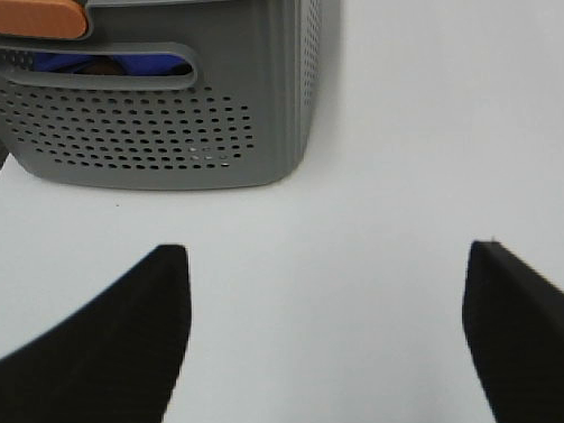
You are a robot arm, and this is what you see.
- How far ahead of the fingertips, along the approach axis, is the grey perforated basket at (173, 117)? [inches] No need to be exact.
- I'd say 10 in.
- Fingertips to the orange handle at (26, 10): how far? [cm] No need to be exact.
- 25 cm.
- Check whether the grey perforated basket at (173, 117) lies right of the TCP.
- No
